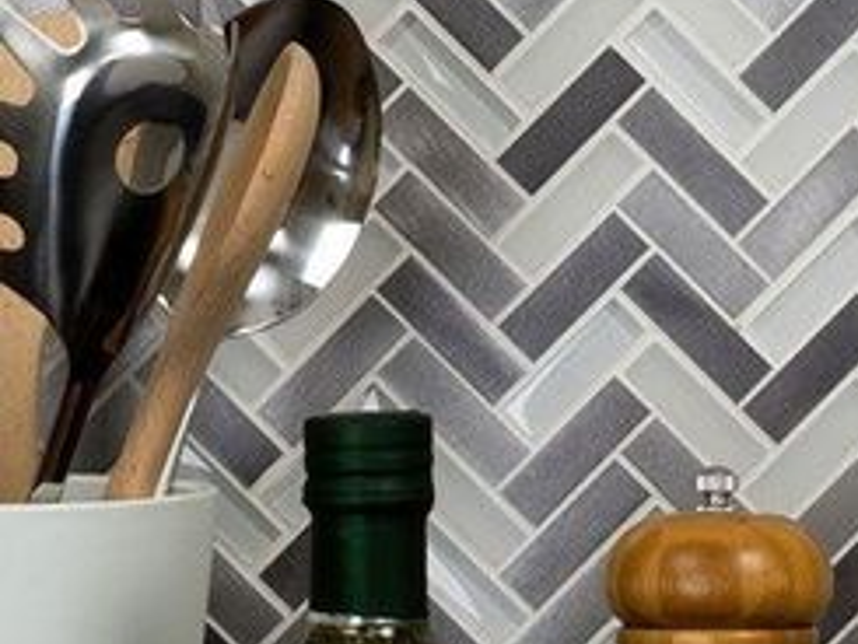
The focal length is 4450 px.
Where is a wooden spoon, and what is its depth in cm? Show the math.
Pixel: (222, 264)
Edge pixels: (127, 498), (306, 54)
Span in the image = sqrt((306 - 127)^2 + (498 - 54)^2) = 479 px
True span ≈ 14.3 cm
Distance = focal length * true span / span in the image = 4450 * 14.3 / 479 = 132.8 cm
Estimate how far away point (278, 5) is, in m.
1.381
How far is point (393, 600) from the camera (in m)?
1.222
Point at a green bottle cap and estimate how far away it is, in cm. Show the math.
Pixel: (369, 512)
Edge pixels: (365, 414), (369, 614)
Span in the image = sqrt((369 - 365)^2 + (614 - 414)^2) = 200 px
True span ≈ 5.5 cm
Distance = focal length * true span / span in the image = 4450 * 5.5 / 200 = 122.4 cm
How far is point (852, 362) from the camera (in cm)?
142.8
